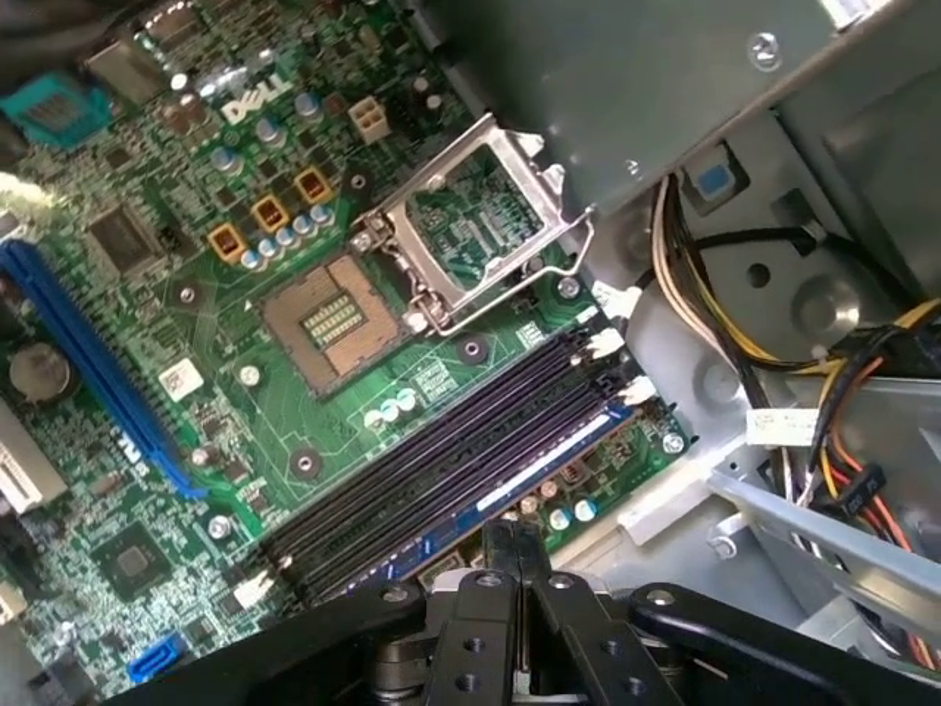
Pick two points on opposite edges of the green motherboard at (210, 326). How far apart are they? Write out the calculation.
Actual size ≈ 16.6 cm
Endpoints: (35, 144), (352, 474)
Apparent size = √((352 − 35)² + (474 − 144)²) = 458 px
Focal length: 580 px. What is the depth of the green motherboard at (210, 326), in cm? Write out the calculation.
Distance from the camera = focal length × actual size ÷ apparent size = 580 × 16.6 ÷ 458 = 21.0 cm
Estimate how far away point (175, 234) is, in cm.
20.6
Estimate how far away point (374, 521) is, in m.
0.21
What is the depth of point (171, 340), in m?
0.21
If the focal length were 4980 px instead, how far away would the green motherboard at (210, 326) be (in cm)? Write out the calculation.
Distance from the camera = focal length × actual size ÷ apparent size = 4980 × 16.6 ÷ 458 = 180.5 cm
